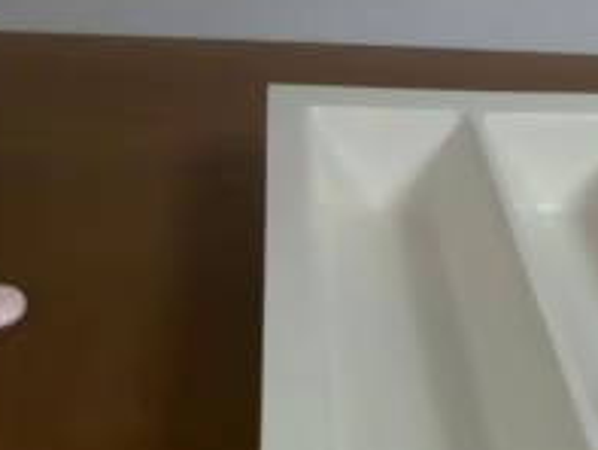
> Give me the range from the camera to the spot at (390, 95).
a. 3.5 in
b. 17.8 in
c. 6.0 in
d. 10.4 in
b
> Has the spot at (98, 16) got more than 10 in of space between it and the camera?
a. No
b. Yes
b
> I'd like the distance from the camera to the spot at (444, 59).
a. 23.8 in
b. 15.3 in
a
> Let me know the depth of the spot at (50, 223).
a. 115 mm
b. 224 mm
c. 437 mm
c
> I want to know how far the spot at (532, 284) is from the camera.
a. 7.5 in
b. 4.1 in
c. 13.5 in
c
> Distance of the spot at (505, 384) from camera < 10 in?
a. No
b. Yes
a
